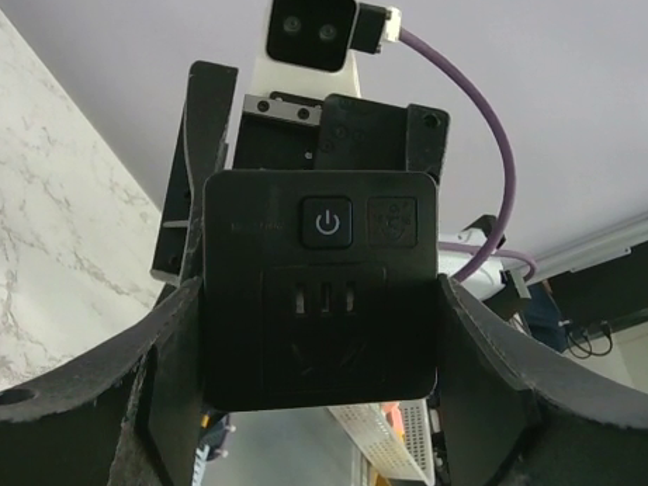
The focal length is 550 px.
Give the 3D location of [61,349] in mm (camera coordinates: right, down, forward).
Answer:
(-269, 109, 569)

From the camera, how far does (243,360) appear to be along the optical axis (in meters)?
0.13

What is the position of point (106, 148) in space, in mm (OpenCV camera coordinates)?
(-304, -133, 767)

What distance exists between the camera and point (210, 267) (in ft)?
0.42

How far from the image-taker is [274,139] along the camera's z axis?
276mm

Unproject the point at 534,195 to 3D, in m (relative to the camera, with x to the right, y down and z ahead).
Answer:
(0.332, -0.074, 0.859)

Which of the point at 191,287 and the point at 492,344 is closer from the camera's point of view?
the point at 492,344

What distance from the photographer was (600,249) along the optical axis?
2.903 feet

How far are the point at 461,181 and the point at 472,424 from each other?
30.56 inches

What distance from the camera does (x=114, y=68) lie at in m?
0.79

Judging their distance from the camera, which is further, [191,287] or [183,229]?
[183,229]

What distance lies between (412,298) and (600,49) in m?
0.75

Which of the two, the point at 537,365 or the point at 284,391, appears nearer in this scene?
the point at 537,365

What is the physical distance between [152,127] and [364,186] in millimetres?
768

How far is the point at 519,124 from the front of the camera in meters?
0.80

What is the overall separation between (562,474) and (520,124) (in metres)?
0.80

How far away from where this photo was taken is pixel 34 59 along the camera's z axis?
0.70 metres

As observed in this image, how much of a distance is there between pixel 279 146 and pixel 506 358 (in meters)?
0.20

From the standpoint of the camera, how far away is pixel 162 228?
0.24 meters

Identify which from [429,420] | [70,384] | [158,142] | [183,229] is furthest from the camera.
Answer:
[429,420]

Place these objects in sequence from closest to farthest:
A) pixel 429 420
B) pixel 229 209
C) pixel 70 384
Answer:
pixel 70 384
pixel 229 209
pixel 429 420

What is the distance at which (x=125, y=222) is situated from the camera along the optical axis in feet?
2.44

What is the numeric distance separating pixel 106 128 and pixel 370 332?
76.8 centimetres
